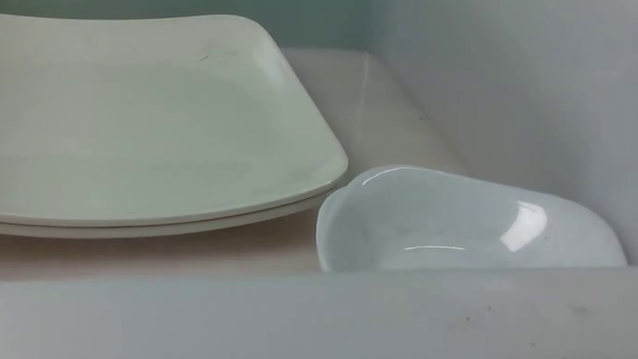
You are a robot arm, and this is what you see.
Q: distance between pixel (476, 43) and pixel (280, 160) in centimeters?
About 13.7 centimeters, straight-line.
For this image, determine the depth of pixel (366, 27). I need it in centimeters.
Its depth is about 62.8 centimeters.
Give me the depth of pixel (280, 160). I need it in centimeters.
45.8 centimeters.
Which is closer to where the photo was taken from, pixel (208, 221) or pixel (202, 88)?
Pixel (208, 221).
Between pixel (371, 229) and pixel (476, 43), what's closest to the camera?
That would be pixel (371, 229).
